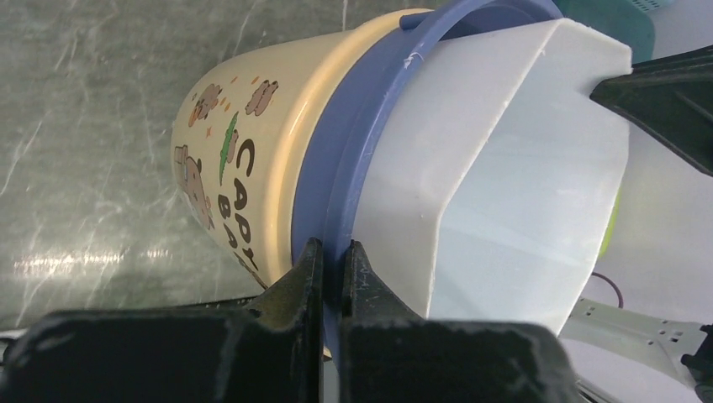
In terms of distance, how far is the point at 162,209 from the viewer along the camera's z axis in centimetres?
39.8

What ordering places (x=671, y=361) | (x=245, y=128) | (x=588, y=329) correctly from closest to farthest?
(x=245, y=128)
(x=671, y=361)
(x=588, y=329)

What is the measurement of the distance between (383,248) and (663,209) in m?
0.82

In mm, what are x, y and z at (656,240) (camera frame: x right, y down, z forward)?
(599, 73, 714)

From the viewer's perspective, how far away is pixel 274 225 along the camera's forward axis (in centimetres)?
15.3

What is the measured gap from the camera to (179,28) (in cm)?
37.1

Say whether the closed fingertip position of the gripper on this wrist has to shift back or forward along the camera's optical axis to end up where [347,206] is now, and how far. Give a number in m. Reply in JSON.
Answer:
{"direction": "back", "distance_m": 0.026}

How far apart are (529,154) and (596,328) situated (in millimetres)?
382

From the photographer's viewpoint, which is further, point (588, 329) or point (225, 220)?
point (588, 329)

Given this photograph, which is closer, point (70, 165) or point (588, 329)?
point (70, 165)

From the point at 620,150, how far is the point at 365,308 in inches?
9.42

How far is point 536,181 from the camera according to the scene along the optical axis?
260 millimetres

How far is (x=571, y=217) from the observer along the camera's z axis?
0.26 meters

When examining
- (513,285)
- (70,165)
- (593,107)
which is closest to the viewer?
(593,107)

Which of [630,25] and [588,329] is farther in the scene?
[630,25]

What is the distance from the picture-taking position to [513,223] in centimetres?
26.4

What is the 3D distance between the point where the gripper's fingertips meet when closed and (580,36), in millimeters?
146

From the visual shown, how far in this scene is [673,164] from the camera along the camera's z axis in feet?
2.26

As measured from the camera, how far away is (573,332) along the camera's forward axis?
535 millimetres

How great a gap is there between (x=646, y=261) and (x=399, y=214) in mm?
837

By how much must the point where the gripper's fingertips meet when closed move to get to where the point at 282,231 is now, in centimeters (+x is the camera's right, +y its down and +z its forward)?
(-2.5, -0.6, 0.2)

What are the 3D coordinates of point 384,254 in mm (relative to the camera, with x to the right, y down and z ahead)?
(11, 20, 140)

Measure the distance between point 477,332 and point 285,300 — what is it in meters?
0.06

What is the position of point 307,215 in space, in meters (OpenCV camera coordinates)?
(-0.019, 0.004, 0.141)

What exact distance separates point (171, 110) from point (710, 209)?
34.84 inches

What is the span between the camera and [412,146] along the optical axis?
135 millimetres

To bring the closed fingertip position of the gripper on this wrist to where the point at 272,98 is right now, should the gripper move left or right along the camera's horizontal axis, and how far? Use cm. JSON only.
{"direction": "left", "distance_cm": 3.2}
